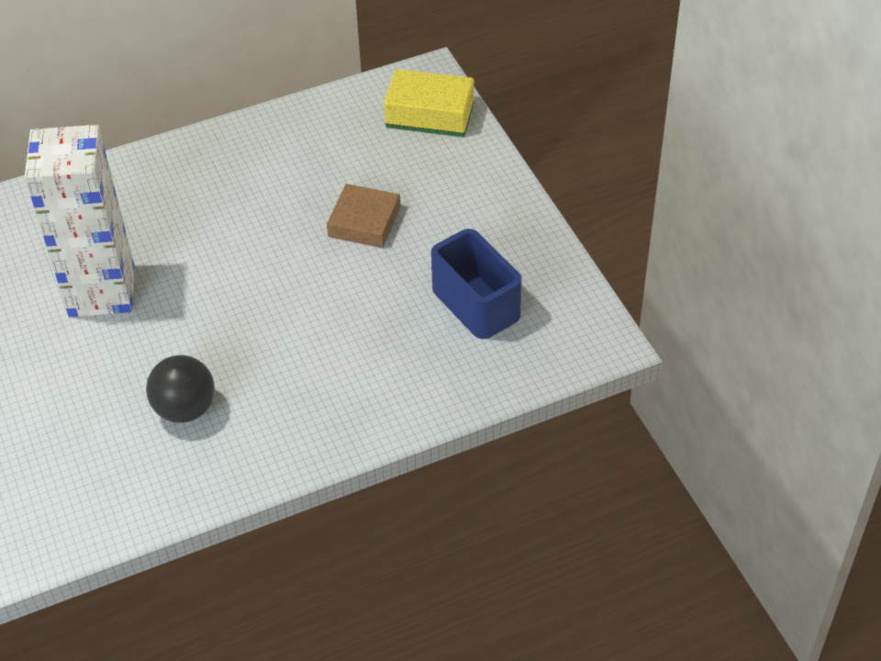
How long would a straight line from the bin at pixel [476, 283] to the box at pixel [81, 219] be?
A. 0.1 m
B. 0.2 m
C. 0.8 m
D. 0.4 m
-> D
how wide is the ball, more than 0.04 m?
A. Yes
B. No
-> A
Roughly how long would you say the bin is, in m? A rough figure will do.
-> 0.1 m
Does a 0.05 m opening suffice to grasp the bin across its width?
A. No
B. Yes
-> A
